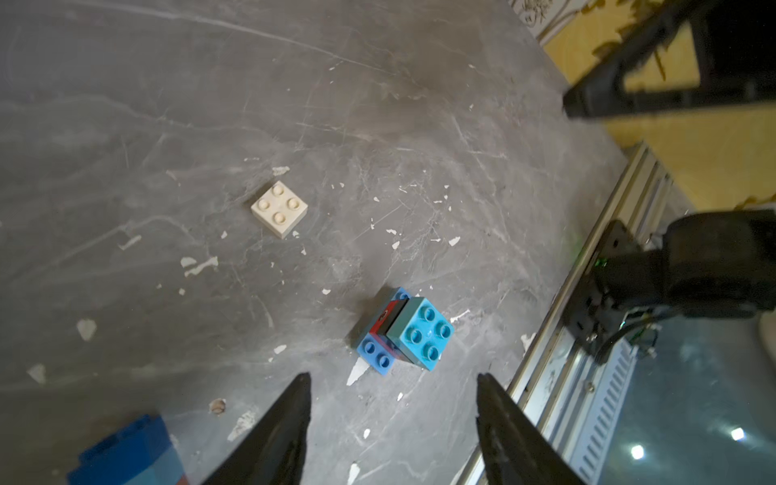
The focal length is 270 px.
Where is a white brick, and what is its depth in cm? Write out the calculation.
Pixel: (278, 208)
Edge pixels: (261, 193), (296, 224)
Size in pixels = √((296 - 261)² + (224 - 193)²) = 47 px
True size ≈ 3.6 cm
Depth = focal length · true size / size in pixels = 270 · 3.6 / 47 = 20.7 cm
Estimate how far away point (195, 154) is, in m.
0.228
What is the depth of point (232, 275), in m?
0.214
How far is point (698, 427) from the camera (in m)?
0.357
